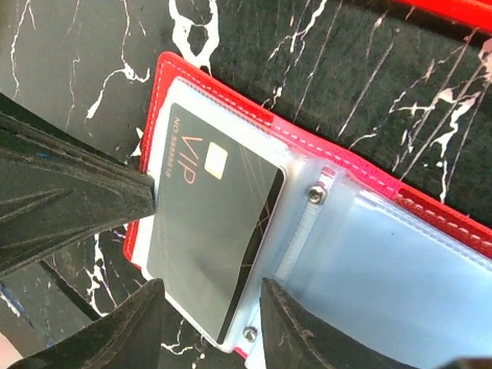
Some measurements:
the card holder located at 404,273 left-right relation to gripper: right
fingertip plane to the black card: 2.9 cm
